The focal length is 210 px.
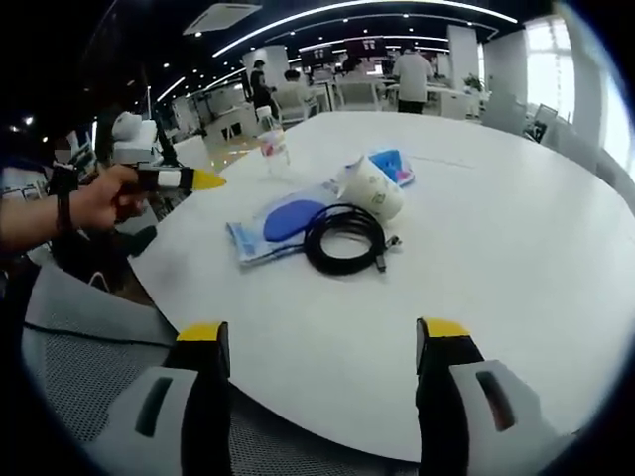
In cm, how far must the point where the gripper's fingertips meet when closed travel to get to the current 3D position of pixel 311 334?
9.0

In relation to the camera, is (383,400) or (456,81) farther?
(456,81)

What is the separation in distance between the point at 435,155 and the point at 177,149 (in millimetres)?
2052

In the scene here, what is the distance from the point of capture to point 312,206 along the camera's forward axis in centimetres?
34.9

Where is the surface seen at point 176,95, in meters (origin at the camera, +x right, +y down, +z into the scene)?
(-3.625, -3.499, 3.444)

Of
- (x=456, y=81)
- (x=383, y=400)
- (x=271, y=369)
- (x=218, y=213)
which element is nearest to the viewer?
(x=383, y=400)

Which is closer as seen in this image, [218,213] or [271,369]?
[271,369]

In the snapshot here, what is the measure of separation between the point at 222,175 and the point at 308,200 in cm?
39.4

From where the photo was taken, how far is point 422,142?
54.6cm

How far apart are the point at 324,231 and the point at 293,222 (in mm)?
61

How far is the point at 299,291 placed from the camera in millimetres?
245

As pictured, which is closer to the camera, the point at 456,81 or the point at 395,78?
the point at 395,78

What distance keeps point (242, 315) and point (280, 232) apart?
138 millimetres

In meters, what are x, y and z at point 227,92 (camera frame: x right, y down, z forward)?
(-2.307, -3.537, 3.963)

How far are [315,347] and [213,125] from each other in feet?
18.82

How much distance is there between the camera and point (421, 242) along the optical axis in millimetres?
266

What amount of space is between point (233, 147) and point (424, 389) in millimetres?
4515

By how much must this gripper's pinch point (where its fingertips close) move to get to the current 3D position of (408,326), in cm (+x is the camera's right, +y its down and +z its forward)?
(7.8, 3.8, 6.0)

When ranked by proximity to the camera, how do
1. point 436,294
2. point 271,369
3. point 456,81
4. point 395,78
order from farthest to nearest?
point 456,81, point 395,78, point 436,294, point 271,369

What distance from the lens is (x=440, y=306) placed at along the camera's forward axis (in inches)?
7.61

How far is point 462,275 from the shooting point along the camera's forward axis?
214mm

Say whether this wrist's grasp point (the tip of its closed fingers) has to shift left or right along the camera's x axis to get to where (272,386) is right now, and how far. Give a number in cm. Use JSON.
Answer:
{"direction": "left", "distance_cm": 5.8}

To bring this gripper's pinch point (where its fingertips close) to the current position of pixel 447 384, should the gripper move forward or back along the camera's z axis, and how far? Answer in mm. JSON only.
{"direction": "back", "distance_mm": 76}

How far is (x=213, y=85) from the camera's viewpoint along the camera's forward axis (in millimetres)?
3872

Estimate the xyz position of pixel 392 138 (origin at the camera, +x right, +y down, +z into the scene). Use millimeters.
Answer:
(229, -309, 594)

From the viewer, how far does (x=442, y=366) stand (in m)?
0.06

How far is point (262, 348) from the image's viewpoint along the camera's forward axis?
195 millimetres
